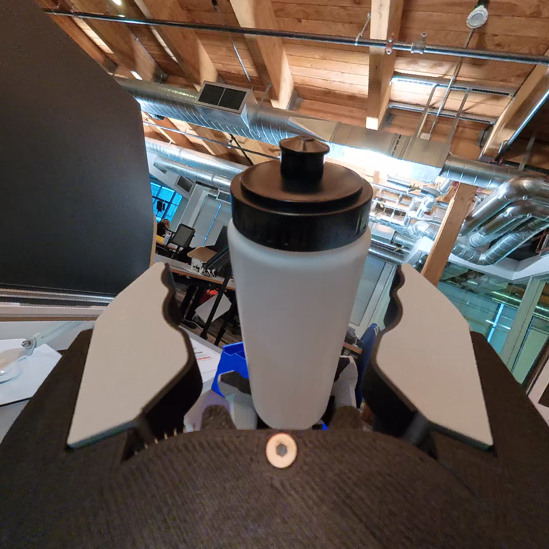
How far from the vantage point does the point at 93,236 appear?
0.408 metres

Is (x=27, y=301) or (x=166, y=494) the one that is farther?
(x=27, y=301)

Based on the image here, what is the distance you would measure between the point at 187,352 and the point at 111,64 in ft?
20.995

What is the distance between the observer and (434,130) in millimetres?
2934

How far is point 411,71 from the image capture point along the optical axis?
8.253ft

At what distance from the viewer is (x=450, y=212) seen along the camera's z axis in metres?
2.762

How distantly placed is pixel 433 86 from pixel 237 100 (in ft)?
6.823

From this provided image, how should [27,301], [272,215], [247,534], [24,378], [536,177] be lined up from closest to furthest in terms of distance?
[247,534] → [272,215] → [27,301] → [24,378] → [536,177]

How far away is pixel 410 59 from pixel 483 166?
4.069 feet

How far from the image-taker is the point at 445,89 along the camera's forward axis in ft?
8.256

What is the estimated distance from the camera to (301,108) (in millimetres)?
3569

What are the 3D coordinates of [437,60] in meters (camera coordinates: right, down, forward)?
(1.513, -1.967, 2.303)

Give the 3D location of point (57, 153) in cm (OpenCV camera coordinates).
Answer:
(-30.3, -16.9, 37.6)

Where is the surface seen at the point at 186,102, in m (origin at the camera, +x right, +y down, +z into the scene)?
(-1.105, -2.193, 3.351)

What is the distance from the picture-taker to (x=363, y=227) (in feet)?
0.349

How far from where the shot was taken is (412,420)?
5.9 centimetres

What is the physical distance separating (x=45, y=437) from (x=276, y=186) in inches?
3.82

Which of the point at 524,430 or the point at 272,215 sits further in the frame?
the point at 272,215

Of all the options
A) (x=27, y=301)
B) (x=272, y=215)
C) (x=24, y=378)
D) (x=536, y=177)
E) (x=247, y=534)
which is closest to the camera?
(x=247, y=534)

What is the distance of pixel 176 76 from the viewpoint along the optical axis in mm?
4282

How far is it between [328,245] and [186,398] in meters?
0.070

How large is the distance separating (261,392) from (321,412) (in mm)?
56
